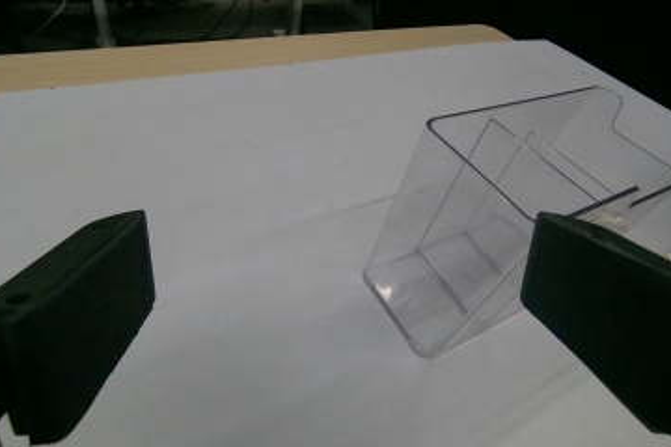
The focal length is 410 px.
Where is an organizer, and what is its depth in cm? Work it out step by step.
Pixel: (513, 161)
Endpoints: (374, 291), (620, 106)
Size in the image = √((620 − 374)² + (291 − 106)²) = 308 px
Physical size ≈ 15.9 cm
Depth = focal length × physical size ÷ size in the image = 410 × 15.9 ÷ 308 = 21.2 cm
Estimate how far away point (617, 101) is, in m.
0.206
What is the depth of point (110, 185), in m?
0.246
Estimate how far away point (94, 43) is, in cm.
143.2
